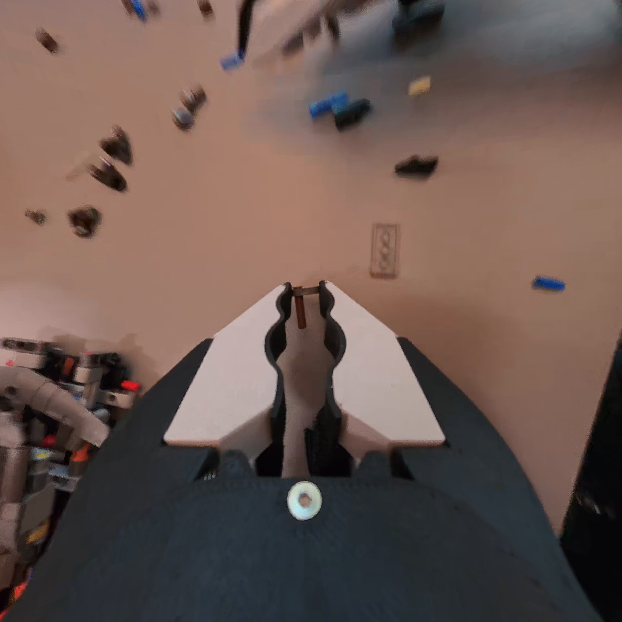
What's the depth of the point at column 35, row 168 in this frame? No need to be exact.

It's about 18 centimeters away.

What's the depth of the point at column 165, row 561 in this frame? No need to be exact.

It's about 4 centimeters away.

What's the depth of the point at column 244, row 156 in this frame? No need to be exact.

It's about 18 centimeters away.

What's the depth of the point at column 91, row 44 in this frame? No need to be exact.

It's about 19 centimeters away.

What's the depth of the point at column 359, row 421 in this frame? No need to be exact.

It's about 7 centimeters away.

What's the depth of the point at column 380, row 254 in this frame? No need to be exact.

It's about 17 centimeters away.

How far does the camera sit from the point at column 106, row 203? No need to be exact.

About 18 centimeters from the camera.

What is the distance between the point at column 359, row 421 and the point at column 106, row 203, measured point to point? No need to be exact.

21 centimeters or so.

